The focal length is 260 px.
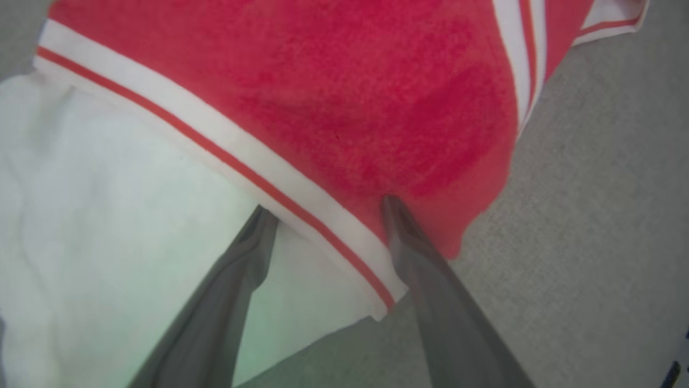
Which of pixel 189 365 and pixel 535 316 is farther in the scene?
pixel 535 316

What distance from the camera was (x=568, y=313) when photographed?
103 millimetres

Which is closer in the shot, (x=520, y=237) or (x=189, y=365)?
(x=189, y=365)

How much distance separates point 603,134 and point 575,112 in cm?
1.7

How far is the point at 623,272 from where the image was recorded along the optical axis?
10.9cm

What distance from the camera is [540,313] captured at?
0.102m

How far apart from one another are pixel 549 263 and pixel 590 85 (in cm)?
8.6

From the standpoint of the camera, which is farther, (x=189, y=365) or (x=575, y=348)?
(x=575, y=348)

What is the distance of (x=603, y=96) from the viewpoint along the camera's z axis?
0.117m

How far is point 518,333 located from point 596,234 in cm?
5.6

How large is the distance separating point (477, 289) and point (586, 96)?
0.338 feet

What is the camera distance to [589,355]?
103 mm

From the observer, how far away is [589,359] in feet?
0.339

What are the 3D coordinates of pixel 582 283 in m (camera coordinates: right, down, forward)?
(0.101, 0.041, 0.105)

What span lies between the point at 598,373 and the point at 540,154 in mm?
98

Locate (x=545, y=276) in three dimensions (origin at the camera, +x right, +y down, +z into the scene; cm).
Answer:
(8.3, 3.7, 10.4)

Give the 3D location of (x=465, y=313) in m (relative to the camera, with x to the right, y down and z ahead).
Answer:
(0.029, 0.030, 0.060)

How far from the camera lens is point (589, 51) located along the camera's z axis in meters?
0.120

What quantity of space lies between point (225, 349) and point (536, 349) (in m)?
0.116

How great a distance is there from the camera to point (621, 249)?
11.0cm

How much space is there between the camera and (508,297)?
0.333 feet
